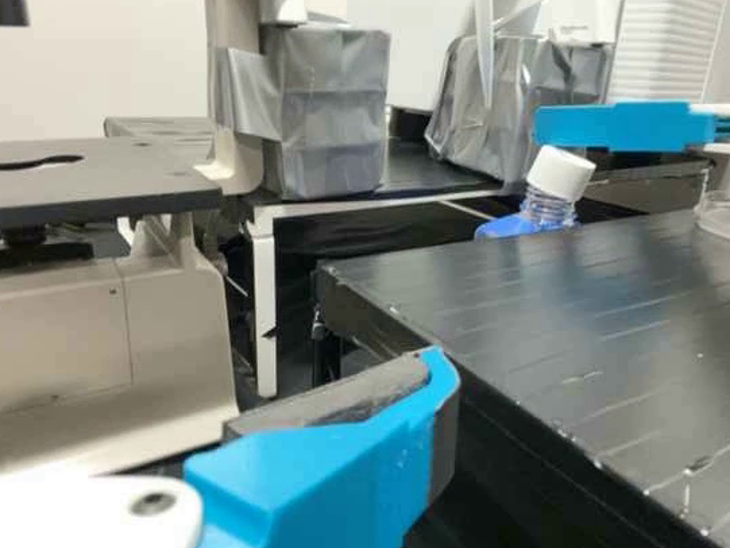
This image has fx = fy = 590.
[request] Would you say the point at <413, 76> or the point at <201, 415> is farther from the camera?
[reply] the point at <413, 76>
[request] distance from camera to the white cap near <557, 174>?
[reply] 37.8 centimeters
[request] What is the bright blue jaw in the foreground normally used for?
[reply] Gripping and holding objects
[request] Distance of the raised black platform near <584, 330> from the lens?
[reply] 23.8 centimeters
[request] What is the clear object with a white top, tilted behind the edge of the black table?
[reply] It is a bottle with a white screw cap.
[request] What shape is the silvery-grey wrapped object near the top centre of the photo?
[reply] It is roughly a rectangular box.
